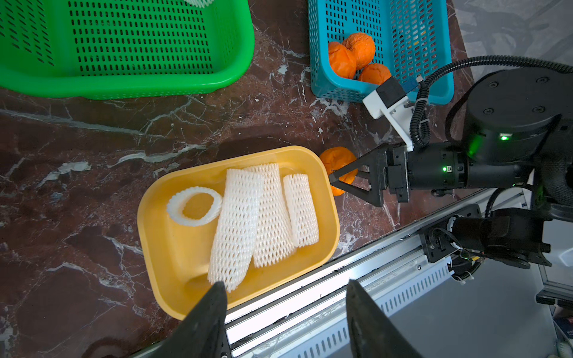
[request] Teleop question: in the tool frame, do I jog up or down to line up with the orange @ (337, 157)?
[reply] In the tool frame, the vertical direction toward the orange @ (337, 157) is down.
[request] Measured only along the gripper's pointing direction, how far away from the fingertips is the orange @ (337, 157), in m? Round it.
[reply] The orange @ (337, 157): 0.24 metres.
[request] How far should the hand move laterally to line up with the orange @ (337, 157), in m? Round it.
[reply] Just about 0.09 metres to the right.
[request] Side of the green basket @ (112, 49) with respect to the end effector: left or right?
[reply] Left.
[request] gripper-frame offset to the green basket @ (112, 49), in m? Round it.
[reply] Go 0.24 metres to the left, 0.11 metres up and 0.26 metres forward.
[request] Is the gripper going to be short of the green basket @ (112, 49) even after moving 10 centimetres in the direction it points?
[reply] Yes
